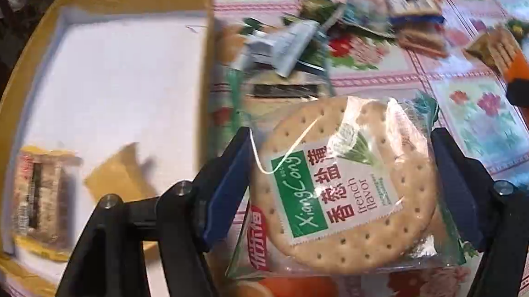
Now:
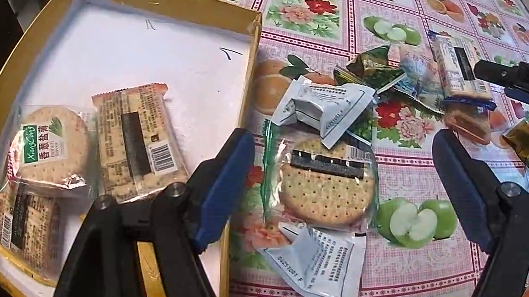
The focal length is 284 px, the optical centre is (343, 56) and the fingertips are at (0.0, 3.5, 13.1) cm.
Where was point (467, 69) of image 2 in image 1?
out of view
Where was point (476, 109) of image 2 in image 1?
[425, 26]
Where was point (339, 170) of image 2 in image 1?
[296, 93]
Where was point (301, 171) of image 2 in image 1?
[263, 100]
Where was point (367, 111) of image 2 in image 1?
[315, 41]
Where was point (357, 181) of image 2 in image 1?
[314, 99]
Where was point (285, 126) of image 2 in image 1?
[246, 70]
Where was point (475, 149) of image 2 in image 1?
[436, 65]
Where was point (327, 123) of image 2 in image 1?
[278, 54]
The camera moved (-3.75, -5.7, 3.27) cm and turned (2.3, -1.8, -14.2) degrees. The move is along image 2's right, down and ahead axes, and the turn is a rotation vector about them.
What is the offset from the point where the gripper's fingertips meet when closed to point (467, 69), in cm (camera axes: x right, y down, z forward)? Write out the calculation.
Match in image 1: out of view, so can't triangulate
Estimated depth ≈ 31.4 cm
Right of the camera ≈ 14.8 cm
Down from the camera ≈ 1.6 cm
From the fingertips = (right, down, depth) − fingertips = (14.8, 1.6, 31.4) − (0.0, 3.5, 13.1) = (14.8, -1.9, 18.3) cm
Between the fingers? no
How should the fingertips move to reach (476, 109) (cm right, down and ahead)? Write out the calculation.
Match in image 1: (425, 26)
Lens distortion: too large to triangulate
Estimated depth ≈ 29.7 cm
Right of the camera ≈ 15.3 cm
Down from the camera ≈ 6.1 cm
From the fingertips = (right, down, depth) − fingertips = (15.3, 6.1, 29.7) − (0.0, 3.5, 13.1) = (15.3, 2.6, 16.6) cm
Between the fingers? no
